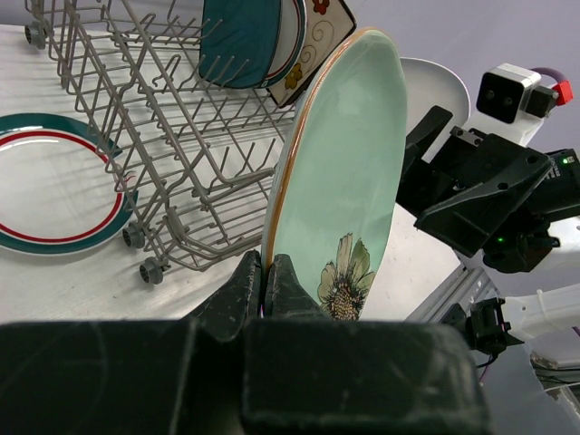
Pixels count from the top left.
From the camera's point of view, which is nearer: the teal-and-red-rimmed plate at (50, 190) or the spot at pixel (273, 79)?
teal-and-red-rimmed plate at (50, 190)

Is it the case that the spot at pixel (358, 409) is closer to the camera than the spot at pixel (307, 57)?
yes

whether the spot at pixel (493, 210) is farther from the viewer than the spot at pixel (205, 30)
no

Depth reading at the spot at pixel (310, 47), in cm?
62.1

Estimate depth: the spot at pixel (71, 122). (in cm)
47.9

How distant is the spot at pixel (358, 409) from the spot at pixel (273, 79), in cm?
64.5

